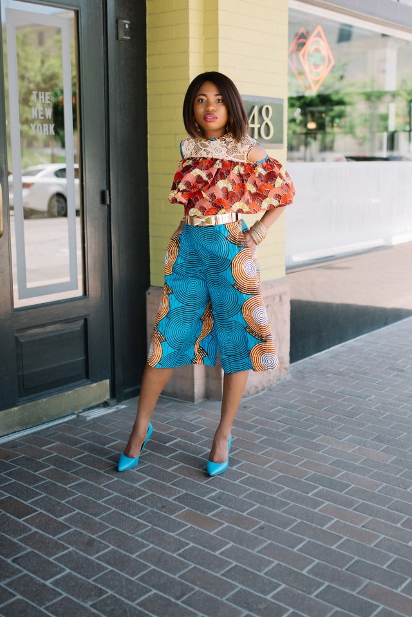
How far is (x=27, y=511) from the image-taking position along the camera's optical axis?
320 cm

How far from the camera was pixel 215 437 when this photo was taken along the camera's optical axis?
11.9ft

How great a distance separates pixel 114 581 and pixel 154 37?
315 cm

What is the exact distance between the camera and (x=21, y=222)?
4.04 m

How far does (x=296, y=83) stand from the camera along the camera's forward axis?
5.83 metres

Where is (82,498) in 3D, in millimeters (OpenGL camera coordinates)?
(-555, -853, -3311)

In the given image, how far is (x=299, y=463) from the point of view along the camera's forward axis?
3713mm

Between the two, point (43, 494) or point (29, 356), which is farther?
point (29, 356)

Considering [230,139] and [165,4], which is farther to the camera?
[165,4]

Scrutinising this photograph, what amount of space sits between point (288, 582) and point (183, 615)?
42 cm

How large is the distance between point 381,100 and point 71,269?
409 cm

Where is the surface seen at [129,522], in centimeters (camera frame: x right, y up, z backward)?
(-32, -90, -311)

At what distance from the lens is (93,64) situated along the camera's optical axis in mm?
4211

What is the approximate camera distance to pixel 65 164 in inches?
166

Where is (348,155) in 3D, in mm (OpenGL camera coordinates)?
(1249, 1342, -6477)

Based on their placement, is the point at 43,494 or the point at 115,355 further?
the point at 115,355

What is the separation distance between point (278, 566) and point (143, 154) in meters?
2.71

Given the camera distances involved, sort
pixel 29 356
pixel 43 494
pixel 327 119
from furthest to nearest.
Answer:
pixel 327 119 > pixel 29 356 > pixel 43 494

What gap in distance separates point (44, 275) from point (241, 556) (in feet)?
6.74

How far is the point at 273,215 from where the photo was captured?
352 centimetres

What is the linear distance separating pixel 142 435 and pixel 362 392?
1.83m

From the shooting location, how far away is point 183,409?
14.8ft

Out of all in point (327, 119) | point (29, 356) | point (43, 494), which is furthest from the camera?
point (327, 119)
